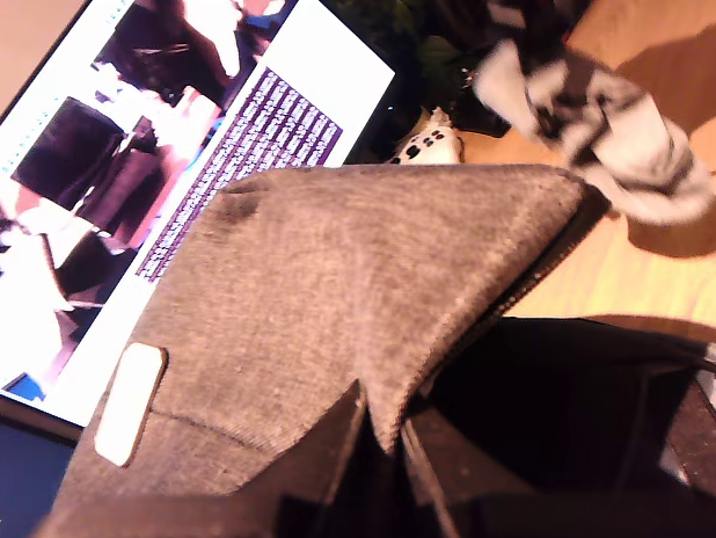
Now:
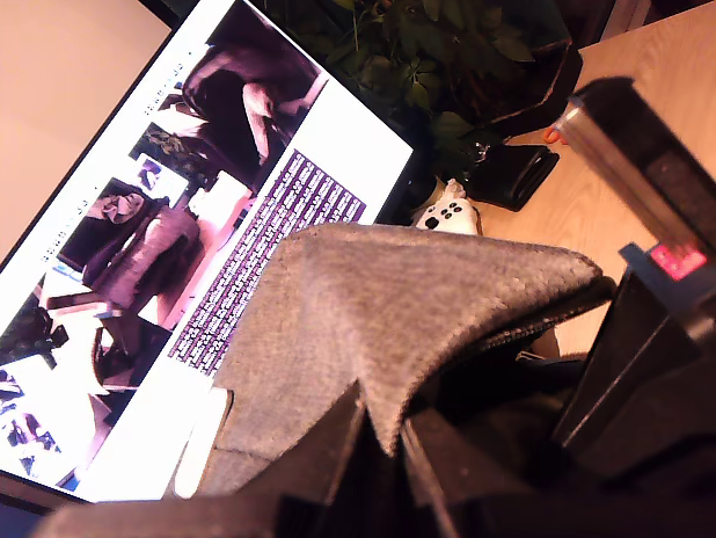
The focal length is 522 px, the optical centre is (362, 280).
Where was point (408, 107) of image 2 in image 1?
[395, 33]
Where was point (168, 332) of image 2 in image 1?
[134, 251]
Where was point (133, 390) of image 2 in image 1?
[100, 307]
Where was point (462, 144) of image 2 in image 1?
[449, 70]
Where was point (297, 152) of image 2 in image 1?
[269, 70]
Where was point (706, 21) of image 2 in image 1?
out of view
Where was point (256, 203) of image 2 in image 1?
[225, 122]
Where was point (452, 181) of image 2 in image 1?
[437, 110]
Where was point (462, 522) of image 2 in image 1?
on the gripper
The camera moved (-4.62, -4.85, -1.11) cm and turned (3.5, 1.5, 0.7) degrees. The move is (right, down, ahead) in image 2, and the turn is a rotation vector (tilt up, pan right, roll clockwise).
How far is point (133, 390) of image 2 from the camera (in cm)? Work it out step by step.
In image 1: (100, 307)
Lens distortion: small
Corrected for the turn = (100, 307) rotated by (-3.5, -1.5, -0.7) degrees = (82, 343)
Shift in x = 82 - 133 = -51 px
Pixels from centre = 82 - 362 = -280 px
Depth = (focal length * move right - pixels from centre * move ahead) / shift = (522 * (-4.62) - (-280) * (-1.11)) / (-51) = (-2411.64 - 310.8) / (-51) = -2722.44 / (-51) = 53.4 cm
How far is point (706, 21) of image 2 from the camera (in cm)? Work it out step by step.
In image 1: out of view, so can't triangulate
Depth ~ 59.8 cm
